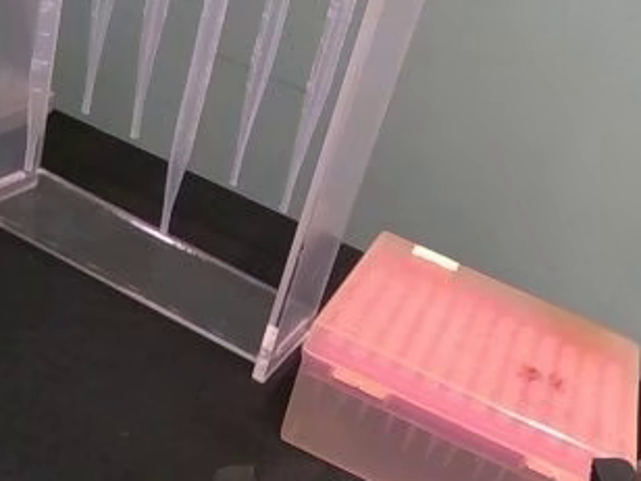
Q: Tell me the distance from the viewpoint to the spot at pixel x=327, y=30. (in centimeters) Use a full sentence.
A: In camera coordinates, the spot at pixel x=327, y=30 has a depth of 27.6 cm.
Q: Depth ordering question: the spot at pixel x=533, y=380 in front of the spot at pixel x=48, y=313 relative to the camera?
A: yes
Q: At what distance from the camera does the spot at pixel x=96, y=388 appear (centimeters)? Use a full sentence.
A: Measured from the camera, the spot at pixel x=96, y=388 is 29.6 cm away.
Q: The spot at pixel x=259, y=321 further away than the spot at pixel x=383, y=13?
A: yes
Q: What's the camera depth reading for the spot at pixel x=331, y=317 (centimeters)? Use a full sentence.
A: The distance between the lens and the spot at pixel x=331, y=317 is 27.7 cm.
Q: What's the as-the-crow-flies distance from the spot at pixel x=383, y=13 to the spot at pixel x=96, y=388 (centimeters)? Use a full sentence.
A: Measured point to point, the spot at pixel x=383, y=13 and the spot at pixel x=96, y=388 are 16.4 cm apart.
